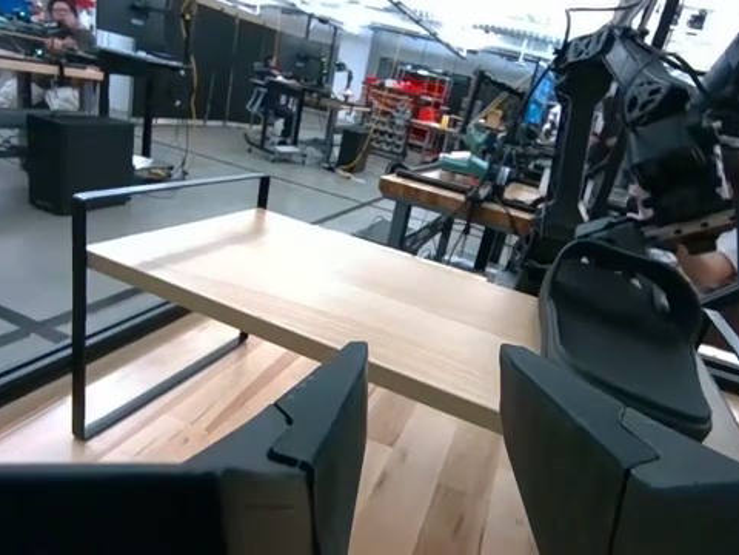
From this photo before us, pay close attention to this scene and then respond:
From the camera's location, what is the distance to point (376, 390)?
1.705 feet

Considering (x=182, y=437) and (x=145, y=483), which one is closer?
(x=145, y=483)

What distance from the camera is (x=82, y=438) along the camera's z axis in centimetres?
37.8

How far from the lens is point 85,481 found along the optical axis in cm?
3.4

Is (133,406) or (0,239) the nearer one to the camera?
(133,406)

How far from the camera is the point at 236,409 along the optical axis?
44.7 cm

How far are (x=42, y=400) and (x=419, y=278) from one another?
31.7 cm

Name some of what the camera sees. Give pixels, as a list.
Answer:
- slide (624, 332)

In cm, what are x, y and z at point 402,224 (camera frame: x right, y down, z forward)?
(13.5, -21.2, 199.6)

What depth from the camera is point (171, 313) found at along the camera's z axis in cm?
56.5

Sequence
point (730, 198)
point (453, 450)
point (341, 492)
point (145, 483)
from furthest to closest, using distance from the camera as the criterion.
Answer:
1. point (453, 450)
2. point (730, 198)
3. point (341, 492)
4. point (145, 483)

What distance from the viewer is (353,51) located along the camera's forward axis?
500.5 cm

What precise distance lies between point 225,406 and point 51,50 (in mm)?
3963

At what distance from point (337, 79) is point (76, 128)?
2.569m

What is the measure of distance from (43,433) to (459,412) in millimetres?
319

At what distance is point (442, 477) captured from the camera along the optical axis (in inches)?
16.36

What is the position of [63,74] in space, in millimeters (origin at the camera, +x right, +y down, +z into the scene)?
(-2041, -1354, 3428)

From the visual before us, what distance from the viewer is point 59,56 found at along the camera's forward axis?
136.44 inches
